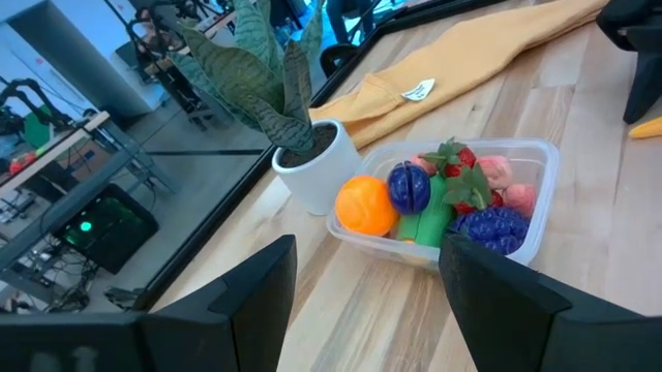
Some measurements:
How far forward must the end effector still travel before its fingertips draw even with the orange fruit at (366, 206)? No need to be exact.
=> 6 inches
left shift needed to align gripper with the orange fruit at (366, 206)? True or false?
=> false
